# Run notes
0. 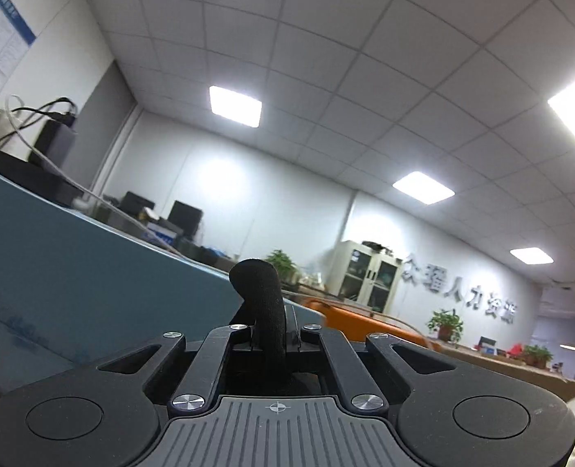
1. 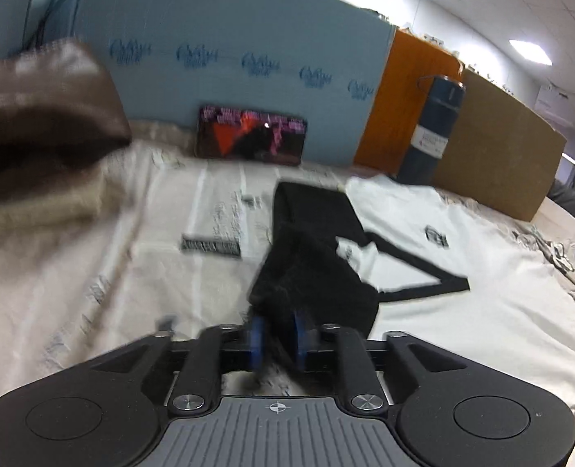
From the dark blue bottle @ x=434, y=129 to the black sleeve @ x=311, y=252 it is 0.4 metres.
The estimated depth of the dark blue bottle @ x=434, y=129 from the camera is 0.5 metres.
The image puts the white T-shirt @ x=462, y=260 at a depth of 0.3 metres.
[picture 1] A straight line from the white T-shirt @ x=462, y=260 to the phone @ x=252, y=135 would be 0.3 metres long.
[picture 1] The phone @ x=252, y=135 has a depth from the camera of 0.4 metres.
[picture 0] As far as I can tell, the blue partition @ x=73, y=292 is 0.2 metres from the camera.
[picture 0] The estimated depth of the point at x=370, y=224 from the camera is 4.1 metres.
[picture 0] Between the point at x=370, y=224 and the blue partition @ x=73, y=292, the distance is 4.1 metres.
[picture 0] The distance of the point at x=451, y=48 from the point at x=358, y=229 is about 2.9 metres.
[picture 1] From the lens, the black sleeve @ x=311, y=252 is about 0.2 metres away.
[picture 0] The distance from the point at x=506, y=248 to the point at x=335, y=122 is 3.3 metres.
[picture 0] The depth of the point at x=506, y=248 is 3.7 metres.
